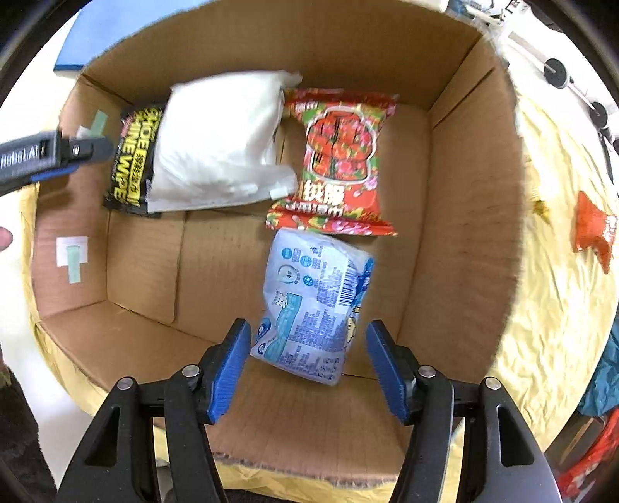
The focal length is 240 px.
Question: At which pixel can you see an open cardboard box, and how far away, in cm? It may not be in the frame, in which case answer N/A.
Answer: (x=464, y=193), 12.6 cm

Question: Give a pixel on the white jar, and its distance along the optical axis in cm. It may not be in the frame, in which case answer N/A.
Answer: N/A

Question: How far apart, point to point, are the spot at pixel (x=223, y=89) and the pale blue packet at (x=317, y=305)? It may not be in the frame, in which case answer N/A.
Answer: About 17.8 cm

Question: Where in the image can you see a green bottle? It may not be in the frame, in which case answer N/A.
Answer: N/A

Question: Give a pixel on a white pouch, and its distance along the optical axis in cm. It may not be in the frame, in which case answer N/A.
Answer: (x=220, y=139), 14.4 cm

